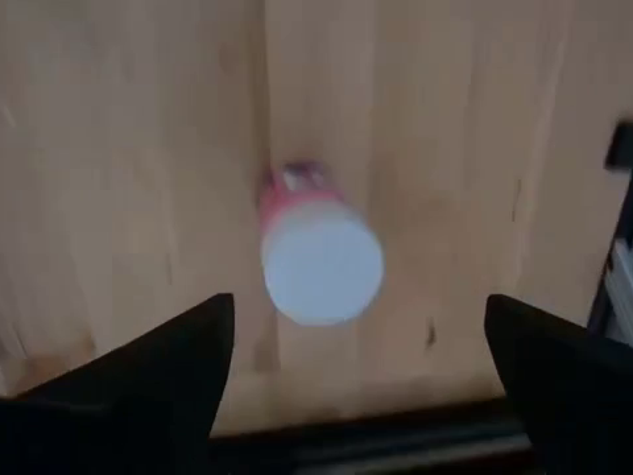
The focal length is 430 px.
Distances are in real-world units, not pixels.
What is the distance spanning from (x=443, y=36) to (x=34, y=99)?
0.171m

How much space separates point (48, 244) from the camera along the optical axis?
0.191m

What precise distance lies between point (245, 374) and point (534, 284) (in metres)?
0.174

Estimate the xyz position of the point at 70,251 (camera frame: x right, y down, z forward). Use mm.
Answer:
(-111, 6, 194)

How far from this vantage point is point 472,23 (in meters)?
0.187

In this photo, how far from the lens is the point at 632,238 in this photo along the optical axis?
9.61 inches

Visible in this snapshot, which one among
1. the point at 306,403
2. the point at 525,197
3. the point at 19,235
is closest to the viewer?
the point at 19,235

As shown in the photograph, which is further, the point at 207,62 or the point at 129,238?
the point at 129,238

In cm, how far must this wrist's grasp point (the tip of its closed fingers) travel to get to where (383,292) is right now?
12.4

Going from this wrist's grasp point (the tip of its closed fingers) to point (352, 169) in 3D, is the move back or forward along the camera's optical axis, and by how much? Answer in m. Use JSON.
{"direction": "forward", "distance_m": 0.093}

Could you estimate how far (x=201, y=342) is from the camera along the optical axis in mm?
84

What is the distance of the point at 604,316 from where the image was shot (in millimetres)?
262

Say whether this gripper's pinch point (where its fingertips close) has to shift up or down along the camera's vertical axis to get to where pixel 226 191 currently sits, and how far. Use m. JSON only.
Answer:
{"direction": "up", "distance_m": 0.041}

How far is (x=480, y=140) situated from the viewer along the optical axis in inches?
8.19

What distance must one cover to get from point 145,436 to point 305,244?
7.3 centimetres

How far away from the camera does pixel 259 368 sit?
0.771 feet

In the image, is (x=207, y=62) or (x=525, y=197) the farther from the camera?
(x=525, y=197)

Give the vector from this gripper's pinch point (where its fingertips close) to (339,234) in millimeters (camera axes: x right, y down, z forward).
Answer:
(-6, -21, 19)

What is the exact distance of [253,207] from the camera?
201 millimetres

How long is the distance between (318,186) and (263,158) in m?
0.042

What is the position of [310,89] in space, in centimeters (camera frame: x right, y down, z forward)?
(-0.3, -6.4, 18.6)

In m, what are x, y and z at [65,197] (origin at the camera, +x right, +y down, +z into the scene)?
(-0.108, -0.017, 0.185)

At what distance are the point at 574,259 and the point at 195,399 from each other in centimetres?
24.0

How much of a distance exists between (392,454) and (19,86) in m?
0.266

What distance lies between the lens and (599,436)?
0.068m

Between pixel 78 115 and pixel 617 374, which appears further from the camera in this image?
pixel 78 115

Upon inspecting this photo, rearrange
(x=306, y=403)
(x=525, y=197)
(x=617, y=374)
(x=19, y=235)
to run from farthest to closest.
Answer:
(x=306, y=403) > (x=525, y=197) > (x=19, y=235) > (x=617, y=374)
